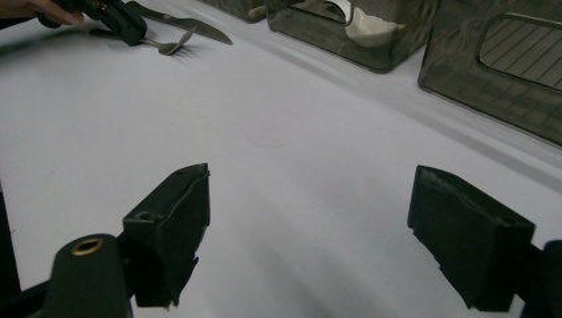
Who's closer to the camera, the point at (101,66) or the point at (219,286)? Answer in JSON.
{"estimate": "point at (219,286)"}
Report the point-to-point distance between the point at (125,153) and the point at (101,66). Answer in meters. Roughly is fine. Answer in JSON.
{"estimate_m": 0.16}
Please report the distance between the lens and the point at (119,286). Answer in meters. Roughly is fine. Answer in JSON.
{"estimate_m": 0.05}
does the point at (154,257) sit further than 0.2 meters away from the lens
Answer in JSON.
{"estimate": false}
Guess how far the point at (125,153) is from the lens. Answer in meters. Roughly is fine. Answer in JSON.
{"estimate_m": 0.21}
